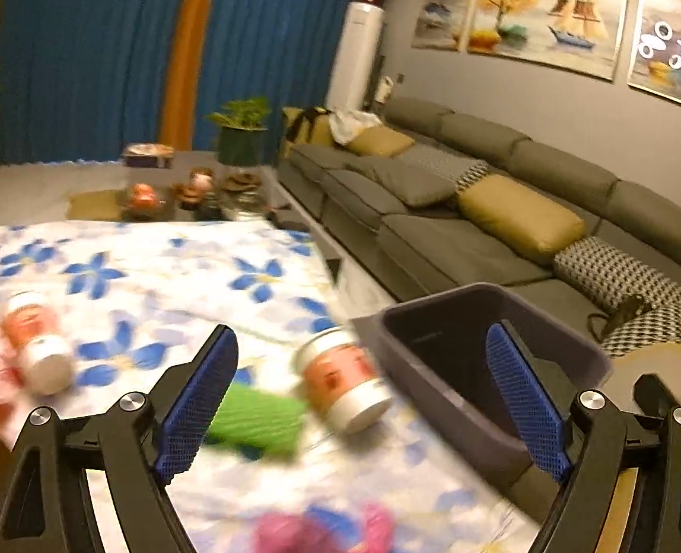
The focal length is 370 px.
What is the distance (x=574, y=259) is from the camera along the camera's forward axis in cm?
128.9

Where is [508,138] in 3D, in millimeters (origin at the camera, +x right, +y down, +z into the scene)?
(984, -792, 1849)

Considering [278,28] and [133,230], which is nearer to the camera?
[133,230]

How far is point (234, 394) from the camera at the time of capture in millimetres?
287

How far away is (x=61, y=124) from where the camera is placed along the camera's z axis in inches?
84.96

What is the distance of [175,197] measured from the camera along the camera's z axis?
3.914 ft

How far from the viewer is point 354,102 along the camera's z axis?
3.04m

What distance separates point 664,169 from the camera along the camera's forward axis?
119.4 cm

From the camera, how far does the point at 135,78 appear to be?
230.9cm

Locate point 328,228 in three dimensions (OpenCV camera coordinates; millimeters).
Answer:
(-74, -288, 2163)

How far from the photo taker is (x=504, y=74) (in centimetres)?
195.3

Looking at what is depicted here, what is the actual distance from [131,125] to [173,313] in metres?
2.94

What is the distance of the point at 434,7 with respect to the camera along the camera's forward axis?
7.659 ft

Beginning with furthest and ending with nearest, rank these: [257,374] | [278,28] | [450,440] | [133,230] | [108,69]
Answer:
1. [278,28]
2. [108,69]
3. [133,230]
4. [257,374]
5. [450,440]

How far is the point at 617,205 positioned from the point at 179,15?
10.979 feet

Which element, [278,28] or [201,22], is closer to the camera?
[201,22]

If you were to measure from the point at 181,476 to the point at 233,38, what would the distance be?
10.673 ft

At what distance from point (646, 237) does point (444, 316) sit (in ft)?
4.87

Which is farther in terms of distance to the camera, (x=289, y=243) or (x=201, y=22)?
(x=201, y=22)

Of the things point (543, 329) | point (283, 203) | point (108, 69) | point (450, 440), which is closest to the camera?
point (450, 440)

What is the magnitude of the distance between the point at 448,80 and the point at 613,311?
2128mm

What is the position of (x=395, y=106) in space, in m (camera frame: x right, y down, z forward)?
(0.444, -1.373, 2.687)

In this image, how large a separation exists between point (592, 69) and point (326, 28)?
2.41 meters
